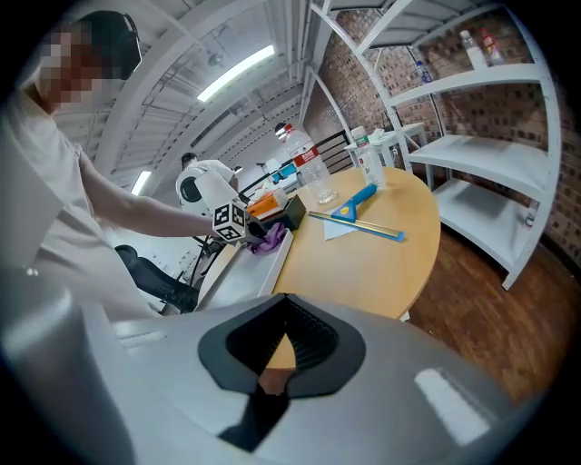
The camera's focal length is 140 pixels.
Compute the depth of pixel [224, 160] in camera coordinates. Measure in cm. 384.3 centimetres
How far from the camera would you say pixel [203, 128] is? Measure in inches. 77.2 inches
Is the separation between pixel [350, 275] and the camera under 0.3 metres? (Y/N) Y
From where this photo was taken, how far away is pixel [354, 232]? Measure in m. 0.268 metres
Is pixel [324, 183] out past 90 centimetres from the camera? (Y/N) N
